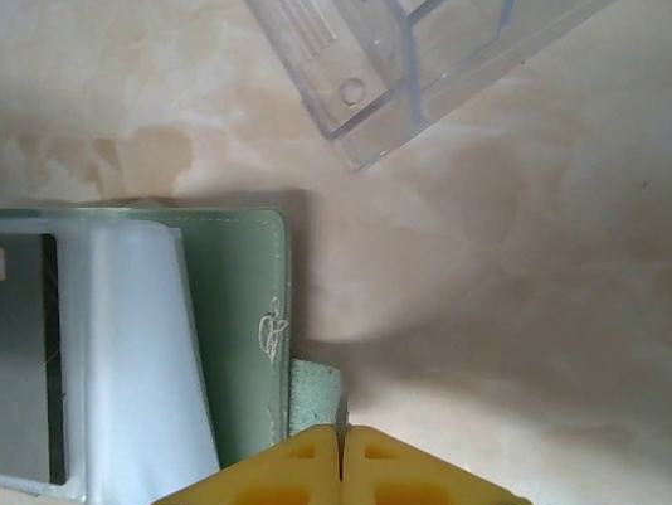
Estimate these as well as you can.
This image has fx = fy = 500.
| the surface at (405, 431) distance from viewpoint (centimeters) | 13 |
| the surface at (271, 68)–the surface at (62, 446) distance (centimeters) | 14 |
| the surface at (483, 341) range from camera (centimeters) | 13 |
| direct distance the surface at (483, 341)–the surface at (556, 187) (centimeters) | 4 |
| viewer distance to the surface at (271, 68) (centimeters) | 15 |
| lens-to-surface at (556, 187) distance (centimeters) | 12 |
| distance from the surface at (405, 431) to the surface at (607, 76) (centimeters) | 10 |
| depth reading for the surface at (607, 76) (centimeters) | 12 |
